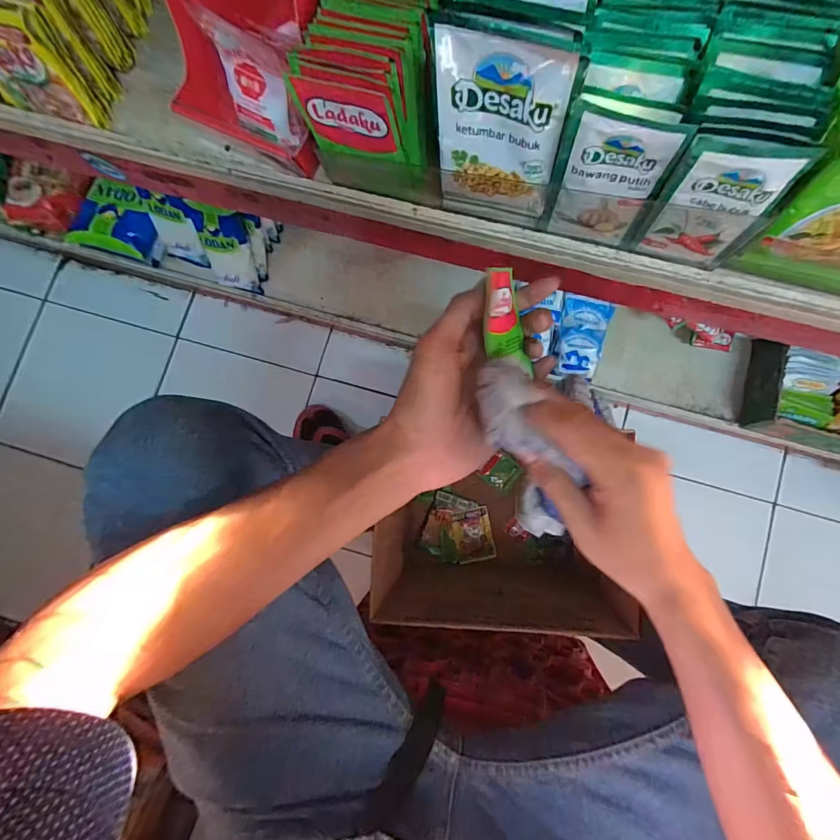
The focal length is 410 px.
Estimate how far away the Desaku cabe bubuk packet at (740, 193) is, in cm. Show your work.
Opposite edges: (636, 248), (821, 150)
Actual size ≈ 13.0 cm
Apparent size = sqrt((821 - 636)^2 + (248 - 150)^2) = 209 px
Distance from the camera = focal length * actual size / apparent size = 410 * 13.0 / 209 = 25.5 cm
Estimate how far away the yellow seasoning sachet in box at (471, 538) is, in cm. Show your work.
Opposite edges: (471, 506), (481, 562)
Actual size ≈ 10.4 cm
Apparent size = sqrt((481 - 471)^2 + (562 - 506)^2) = 57 px
Distance from the camera = focal length * actual size / apparent size = 410 * 10.4 / 57 = 74.8 cm
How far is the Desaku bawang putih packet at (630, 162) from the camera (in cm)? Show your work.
Opposite edges: (635, 116), (602, 244)
Actual size ≈ 8.4 cm
Apparent size = sqrt((635 - 602)^2 + (244 - 116)^2) = 132 px
Distance from the camera = focal length * actual size / apparent size = 410 * 8.4 / 132 = 26.1 cm
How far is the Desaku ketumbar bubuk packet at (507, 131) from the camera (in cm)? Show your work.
Opposite edges: (508, 21), (509, 223)
Actual size ≈ 12.6 cm
Apparent size = sqrt((509 - 508)^2 + (223 - 21)^2) = 202 px
Distance from the camera = focal length * actual size / apparent size = 410 * 12.6 / 202 = 25.6 cm
